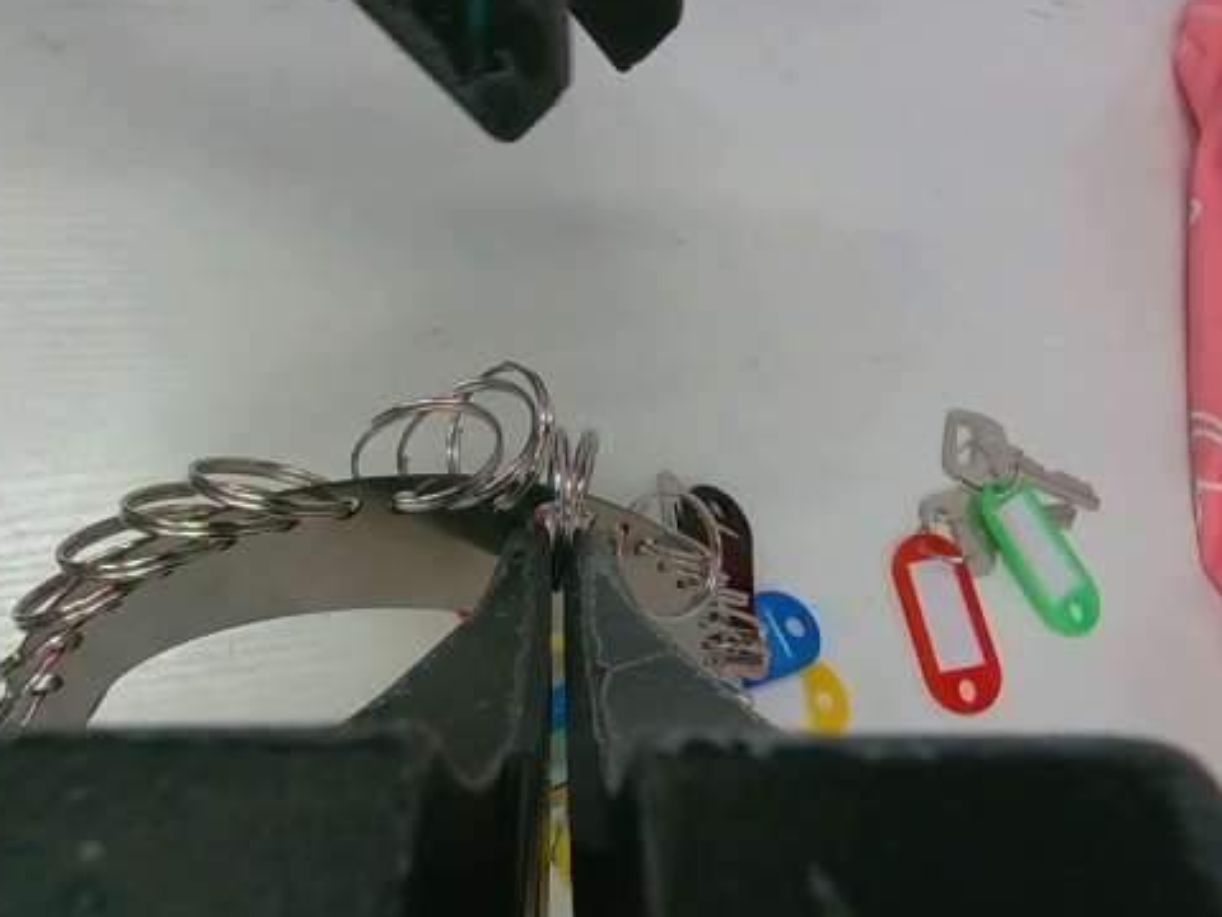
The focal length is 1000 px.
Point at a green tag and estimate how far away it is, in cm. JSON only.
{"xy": [1037, 548], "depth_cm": 28.1}
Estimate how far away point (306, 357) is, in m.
0.251
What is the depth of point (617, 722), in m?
0.078
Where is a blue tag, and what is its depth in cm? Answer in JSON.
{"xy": [787, 622], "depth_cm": 25.4}
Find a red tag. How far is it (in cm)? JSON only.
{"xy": [940, 599], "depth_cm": 27.0}
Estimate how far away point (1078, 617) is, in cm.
27.9
